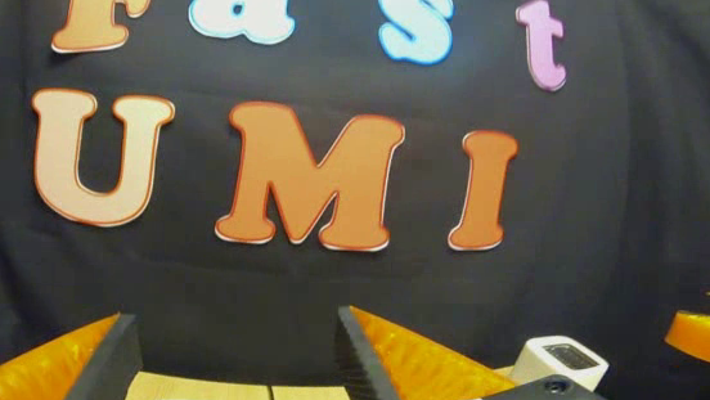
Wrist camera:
Please tell me the depth of the spot at pixel column 417, row 30 as seen from the camera.
95 centimetres

How far is the spot at pixel column 385, row 67 from where the picture was taken?
93 centimetres

How far does the spot at pixel column 221, row 54 lie from the point of view of this shot?
82 centimetres

Quick one: depth of the spot at pixel column 386, row 97?
94 centimetres

Compare the depth of the spot at pixel column 73, row 124 and the spot at pixel column 201, row 365; which is closer to the camera?
The spot at pixel column 73, row 124

What is the distance between the camera and the spot at pixel column 272, row 7?
84 centimetres

